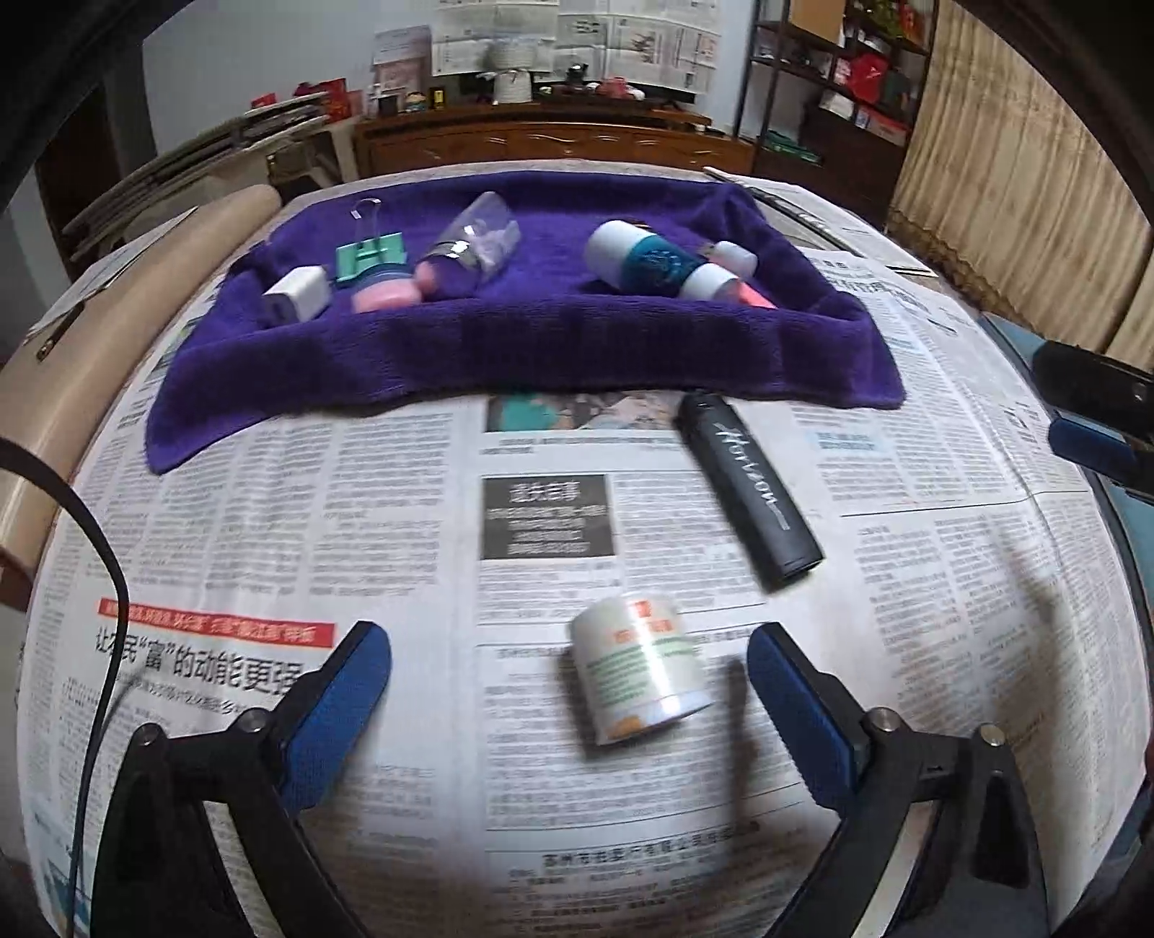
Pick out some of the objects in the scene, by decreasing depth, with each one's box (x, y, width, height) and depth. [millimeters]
- wooden cabinet: [354, 107, 398, 70], 1358 mm
- green binder clip: [336, 198, 71, 88], 214 mm
- clear plastic bottle: [414, 191, 106, 108], 196 mm
- white small box: [264, 266, 67, 57], 179 mm
- purple towel: [146, 172, 758, 301], 150 mm

